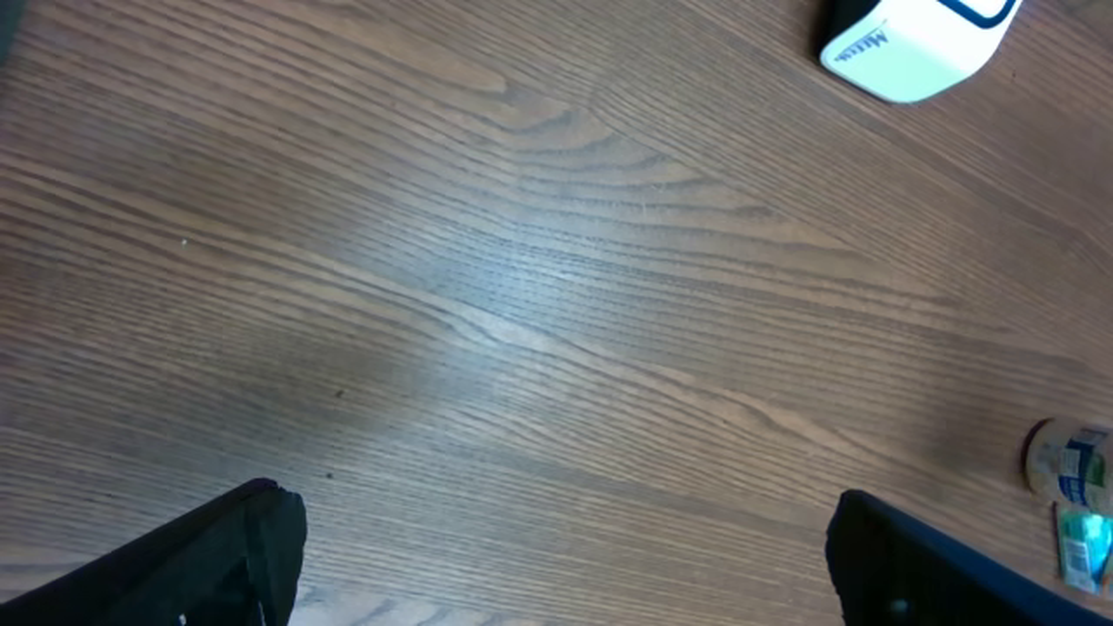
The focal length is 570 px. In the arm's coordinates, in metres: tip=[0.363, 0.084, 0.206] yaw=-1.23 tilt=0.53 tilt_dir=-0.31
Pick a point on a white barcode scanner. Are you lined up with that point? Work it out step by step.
White barcode scanner: at (910, 46)
Going straight down, the gripper lands at: (420, 361)
Error right in the image ≈ 0.276 m
Error up in the image ≈ 0.185 m
Image right, in the arm's axes = (cos(yaw), sin(yaw)) = (cos(-1.23), sin(-1.23)) = (0.334, -0.942)
Image up, in the arm's axes = (-sin(yaw), cos(yaw)) = (0.942, 0.334)
Move = error right × image right + error up × image up = 0.276 × (0.334, -0.942) + 0.185 × (0.942, 0.334) = (0.266, -0.198) m
New position = tip + move = (0.363, 0.084) + (0.266, -0.198) = (0.629, -0.114) m
Length of the move = √(0.266² + (-0.198)²) = 0.332 m
Lined up (within 0.02 m)? 0.332 ≥ 0.02, so no
